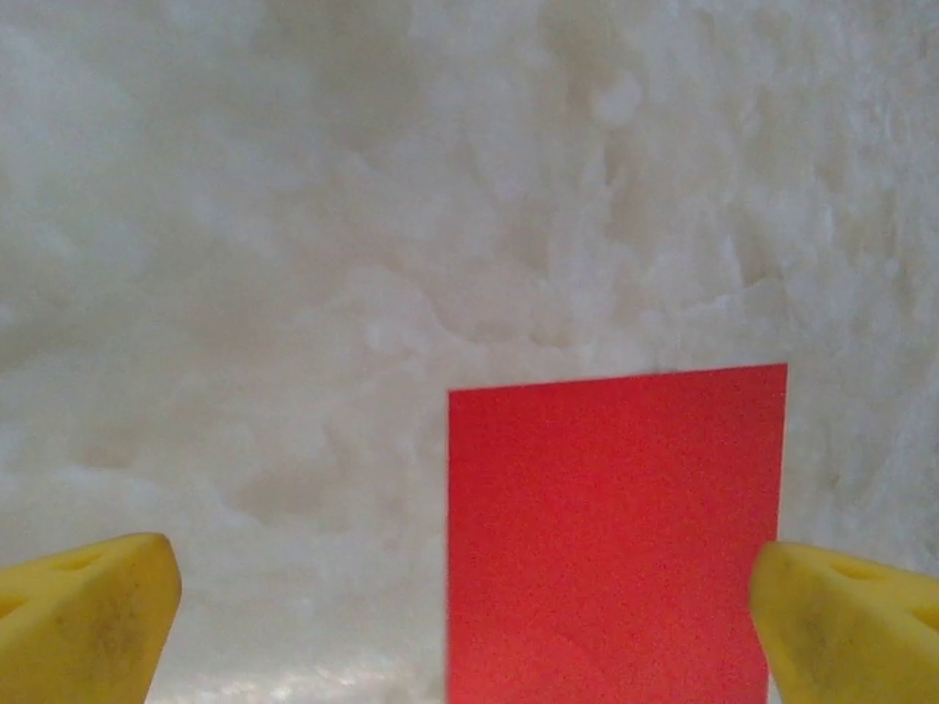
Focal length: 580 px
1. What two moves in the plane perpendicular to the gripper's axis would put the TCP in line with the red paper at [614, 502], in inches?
2.3 inches to the right and 3.0 inches down.
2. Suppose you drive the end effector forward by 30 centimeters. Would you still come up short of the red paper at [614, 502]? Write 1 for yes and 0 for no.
0
